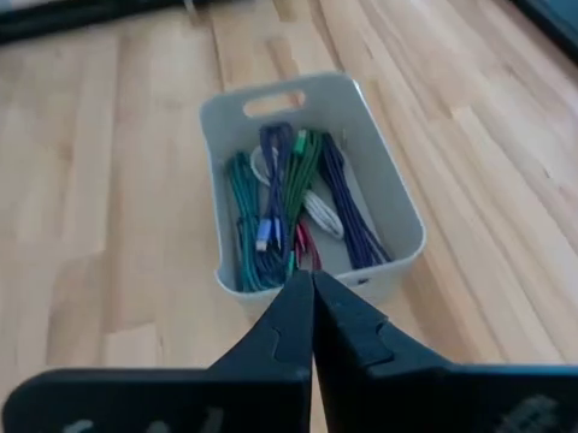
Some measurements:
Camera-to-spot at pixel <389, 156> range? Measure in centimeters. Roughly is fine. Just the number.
29

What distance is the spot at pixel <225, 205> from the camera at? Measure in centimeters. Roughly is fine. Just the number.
35

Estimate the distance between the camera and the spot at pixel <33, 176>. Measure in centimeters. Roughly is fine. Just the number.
41

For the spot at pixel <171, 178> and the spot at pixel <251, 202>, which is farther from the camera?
spot at pixel <171, 178>

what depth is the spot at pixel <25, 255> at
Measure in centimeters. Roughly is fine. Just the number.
36

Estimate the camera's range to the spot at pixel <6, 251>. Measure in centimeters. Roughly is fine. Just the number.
36

